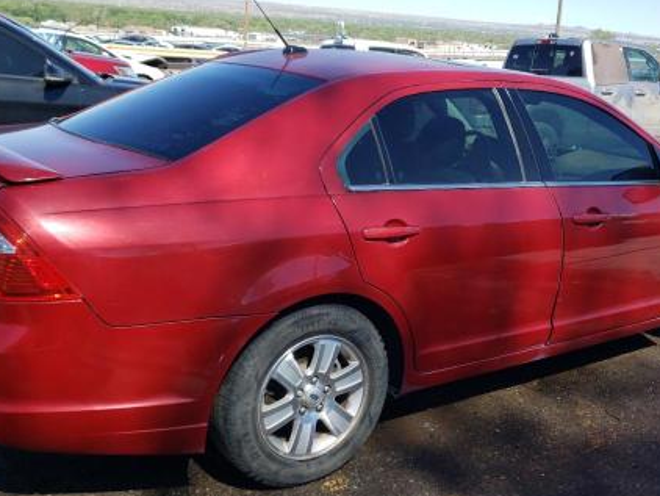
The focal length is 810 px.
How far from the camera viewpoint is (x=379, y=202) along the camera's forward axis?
10.3 ft

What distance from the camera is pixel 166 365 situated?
2.72 meters

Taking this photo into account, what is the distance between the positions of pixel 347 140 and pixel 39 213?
1.16 metres

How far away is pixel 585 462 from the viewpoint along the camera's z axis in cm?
343

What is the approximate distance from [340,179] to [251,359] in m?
0.75

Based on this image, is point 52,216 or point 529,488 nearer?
point 52,216

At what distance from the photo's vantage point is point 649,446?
3.60m

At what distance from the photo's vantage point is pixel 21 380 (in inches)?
102

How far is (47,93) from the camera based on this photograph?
7.22 meters

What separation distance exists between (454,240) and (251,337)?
96cm

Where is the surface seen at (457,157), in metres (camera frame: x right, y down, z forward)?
(0.55, -0.39, 3.51)

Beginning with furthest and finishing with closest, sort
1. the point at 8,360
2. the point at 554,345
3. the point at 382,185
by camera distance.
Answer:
the point at 554,345
the point at 382,185
the point at 8,360

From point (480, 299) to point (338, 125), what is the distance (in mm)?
972

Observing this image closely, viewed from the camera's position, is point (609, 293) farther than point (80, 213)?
Yes

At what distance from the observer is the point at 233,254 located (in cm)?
277

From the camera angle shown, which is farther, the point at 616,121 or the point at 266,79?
the point at 616,121

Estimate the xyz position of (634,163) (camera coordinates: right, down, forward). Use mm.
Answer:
(1581, -440, 4155)

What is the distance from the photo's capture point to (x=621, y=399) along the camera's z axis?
4078 millimetres

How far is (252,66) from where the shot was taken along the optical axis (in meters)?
3.70

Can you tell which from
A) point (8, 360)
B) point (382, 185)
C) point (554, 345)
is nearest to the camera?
point (8, 360)

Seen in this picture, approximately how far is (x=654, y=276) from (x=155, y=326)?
107 inches

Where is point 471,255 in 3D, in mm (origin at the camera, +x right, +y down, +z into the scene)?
(589, 32, 3354)

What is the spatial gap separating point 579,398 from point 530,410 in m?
0.34
